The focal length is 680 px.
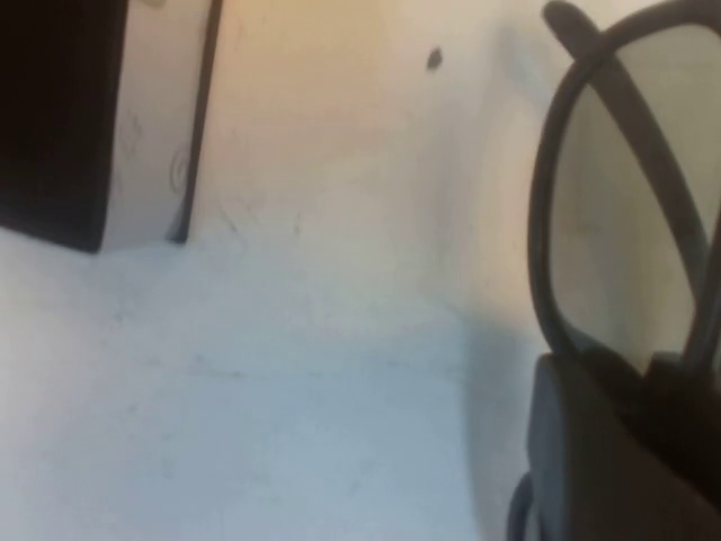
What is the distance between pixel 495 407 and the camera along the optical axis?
0.510 ft

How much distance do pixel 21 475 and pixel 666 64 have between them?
18.7 cm

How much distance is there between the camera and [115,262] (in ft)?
0.555

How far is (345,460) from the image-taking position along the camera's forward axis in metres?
0.165

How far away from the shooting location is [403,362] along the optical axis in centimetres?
15.8

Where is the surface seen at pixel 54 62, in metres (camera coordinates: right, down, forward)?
(-0.054, -0.039, 0.124)

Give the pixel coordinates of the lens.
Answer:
[630,191]

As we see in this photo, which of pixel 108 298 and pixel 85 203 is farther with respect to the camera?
pixel 108 298

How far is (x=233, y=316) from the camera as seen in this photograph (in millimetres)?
165

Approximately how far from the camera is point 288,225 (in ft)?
0.519

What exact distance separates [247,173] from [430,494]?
0.287 feet

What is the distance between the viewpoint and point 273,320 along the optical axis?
163 millimetres

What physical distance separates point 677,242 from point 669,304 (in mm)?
13

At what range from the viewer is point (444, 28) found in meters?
0.144

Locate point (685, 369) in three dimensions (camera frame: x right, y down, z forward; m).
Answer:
(0.054, 0.015, 0.109)

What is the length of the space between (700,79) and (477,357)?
73 millimetres

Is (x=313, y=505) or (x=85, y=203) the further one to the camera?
(x=313, y=505)

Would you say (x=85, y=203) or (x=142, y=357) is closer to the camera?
(x=85, y=203)
